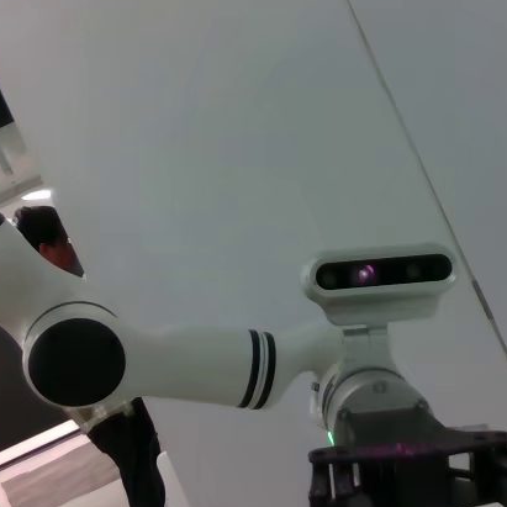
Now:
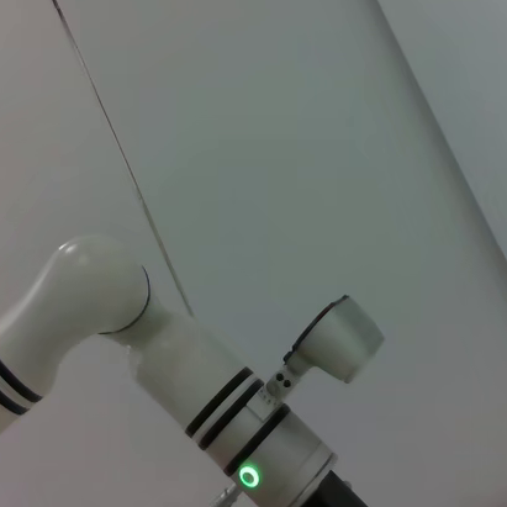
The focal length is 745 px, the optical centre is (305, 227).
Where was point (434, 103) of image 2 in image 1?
out of view
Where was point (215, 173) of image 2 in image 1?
out of view
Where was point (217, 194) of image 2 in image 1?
[440, 10]
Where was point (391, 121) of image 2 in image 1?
out of view
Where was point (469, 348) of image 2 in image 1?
out of view
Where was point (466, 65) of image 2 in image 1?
out of view
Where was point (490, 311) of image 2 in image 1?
out of view
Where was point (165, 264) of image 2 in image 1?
[383, 94]
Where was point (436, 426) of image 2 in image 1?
out of view
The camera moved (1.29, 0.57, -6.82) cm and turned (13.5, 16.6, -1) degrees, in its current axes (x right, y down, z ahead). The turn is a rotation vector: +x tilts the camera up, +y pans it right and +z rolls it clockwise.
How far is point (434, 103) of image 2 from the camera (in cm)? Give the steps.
Same point in image 1: out of view, so can't triangulate
Estimated depth ~ 102.3 cm
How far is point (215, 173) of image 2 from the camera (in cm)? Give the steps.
Same point in image 1: out of view, so can't triangulate
Estimated depth ~ 96.1 cm
